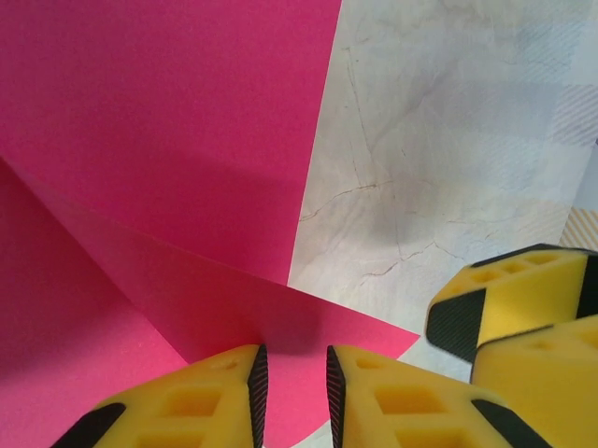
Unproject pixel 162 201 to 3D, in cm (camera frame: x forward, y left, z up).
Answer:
(9.6, 3.4, 0.6)

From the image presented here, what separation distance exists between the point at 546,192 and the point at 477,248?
0.162 metres

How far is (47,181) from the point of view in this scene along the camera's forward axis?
0.252ft

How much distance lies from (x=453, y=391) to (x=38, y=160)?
9.3cm

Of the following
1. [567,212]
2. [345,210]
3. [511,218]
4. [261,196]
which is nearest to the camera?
[261,196]

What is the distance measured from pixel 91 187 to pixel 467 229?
0.783 ft

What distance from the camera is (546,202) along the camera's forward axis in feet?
1.277

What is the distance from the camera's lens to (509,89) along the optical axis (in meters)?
0.230

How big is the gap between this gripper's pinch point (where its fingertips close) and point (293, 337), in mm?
16

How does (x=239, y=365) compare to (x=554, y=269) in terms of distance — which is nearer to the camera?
(x=239, y=365)

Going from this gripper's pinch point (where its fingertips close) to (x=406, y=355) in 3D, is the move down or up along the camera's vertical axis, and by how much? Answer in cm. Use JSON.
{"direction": "down", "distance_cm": 5.2}

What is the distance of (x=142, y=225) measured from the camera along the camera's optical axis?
0.309 feet

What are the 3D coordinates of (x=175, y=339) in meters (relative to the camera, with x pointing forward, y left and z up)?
(0.098, 0.032, -0.031)

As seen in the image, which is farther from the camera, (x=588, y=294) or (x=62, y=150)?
(x=588, y=294)

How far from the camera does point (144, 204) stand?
0.305 feet

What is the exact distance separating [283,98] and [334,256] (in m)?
0.071

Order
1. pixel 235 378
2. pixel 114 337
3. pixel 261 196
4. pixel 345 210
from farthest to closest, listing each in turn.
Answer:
pixel 345 210 > pixel 261 196 > pixel 114 337 > pixel 235 378

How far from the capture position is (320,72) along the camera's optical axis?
11.9cm

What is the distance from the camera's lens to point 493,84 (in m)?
0.213

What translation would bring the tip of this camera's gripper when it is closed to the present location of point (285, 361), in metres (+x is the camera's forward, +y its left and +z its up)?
(0.018, 0.003, -0.006)

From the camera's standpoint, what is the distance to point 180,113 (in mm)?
92

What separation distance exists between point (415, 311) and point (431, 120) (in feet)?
0.395

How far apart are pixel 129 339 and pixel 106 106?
61 millimetres

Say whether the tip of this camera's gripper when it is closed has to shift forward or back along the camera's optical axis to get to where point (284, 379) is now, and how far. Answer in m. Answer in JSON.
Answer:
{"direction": "forward", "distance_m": 0.023}

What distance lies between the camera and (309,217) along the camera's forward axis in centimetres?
13.7

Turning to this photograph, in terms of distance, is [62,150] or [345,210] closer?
[62,150]

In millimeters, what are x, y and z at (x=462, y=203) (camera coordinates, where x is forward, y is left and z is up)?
(234, -108, 14)
